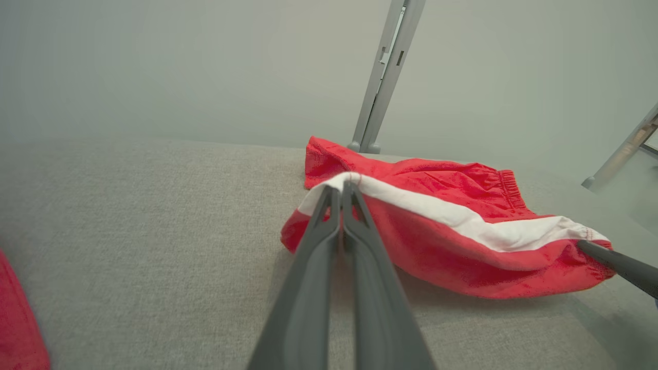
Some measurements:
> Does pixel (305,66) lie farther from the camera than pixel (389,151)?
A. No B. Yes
A
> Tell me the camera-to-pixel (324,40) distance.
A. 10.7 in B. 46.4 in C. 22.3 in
C
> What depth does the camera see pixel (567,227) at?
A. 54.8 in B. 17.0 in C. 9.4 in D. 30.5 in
C
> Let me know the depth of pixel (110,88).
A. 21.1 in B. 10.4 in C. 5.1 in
A
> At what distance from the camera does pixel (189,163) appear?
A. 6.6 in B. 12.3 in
B
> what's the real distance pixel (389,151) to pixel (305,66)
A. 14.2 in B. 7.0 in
A
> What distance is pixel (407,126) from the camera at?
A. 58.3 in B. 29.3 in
B
